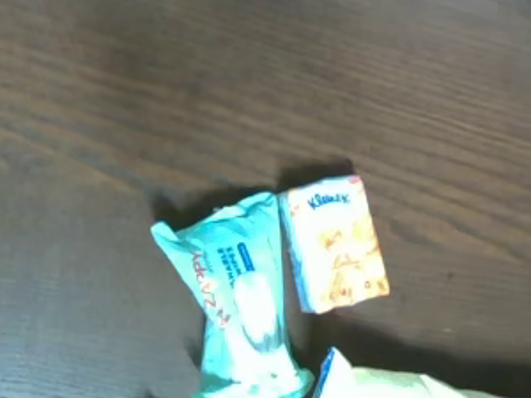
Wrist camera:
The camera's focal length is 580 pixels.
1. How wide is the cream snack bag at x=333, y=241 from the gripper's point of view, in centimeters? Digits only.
5
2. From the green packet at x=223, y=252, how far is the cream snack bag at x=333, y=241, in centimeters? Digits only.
7
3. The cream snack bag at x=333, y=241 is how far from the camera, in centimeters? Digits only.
34
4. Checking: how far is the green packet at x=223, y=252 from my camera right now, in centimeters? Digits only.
32
